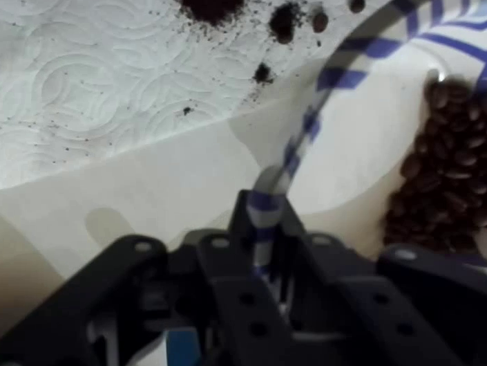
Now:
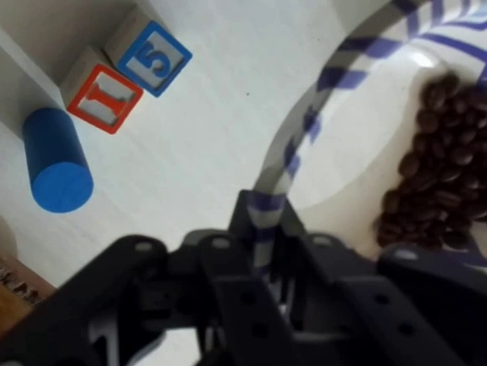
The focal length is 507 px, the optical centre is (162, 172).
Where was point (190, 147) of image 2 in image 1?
hidden
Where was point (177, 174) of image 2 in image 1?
hidden
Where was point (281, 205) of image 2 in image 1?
on the gripper
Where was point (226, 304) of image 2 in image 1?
on the gripper
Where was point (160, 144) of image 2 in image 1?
hidden
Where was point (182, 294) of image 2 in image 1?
on the gripper
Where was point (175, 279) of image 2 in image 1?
on the gripper
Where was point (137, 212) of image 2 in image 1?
out of view
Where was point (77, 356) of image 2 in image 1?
on the gripper
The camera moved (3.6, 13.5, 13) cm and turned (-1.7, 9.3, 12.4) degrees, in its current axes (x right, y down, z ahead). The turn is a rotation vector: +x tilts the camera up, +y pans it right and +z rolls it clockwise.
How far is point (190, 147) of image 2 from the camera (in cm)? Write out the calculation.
In image 1: hidden, so can't triangulate
Estimated depth ≈ 32.4 cm
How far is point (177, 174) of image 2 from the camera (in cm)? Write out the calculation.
In image 1: hidden, so can't triangulate
Estimated depth ≈ 33.3 cm
